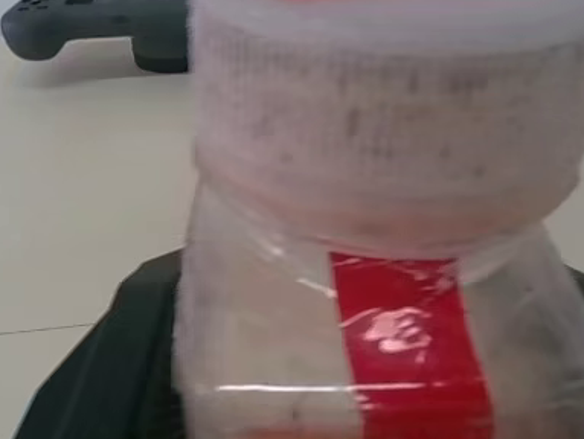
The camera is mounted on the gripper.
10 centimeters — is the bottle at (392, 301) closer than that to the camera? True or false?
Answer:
true
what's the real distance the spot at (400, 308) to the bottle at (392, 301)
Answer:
0.1 centimeters
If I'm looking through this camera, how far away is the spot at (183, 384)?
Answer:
6.2 centimeters
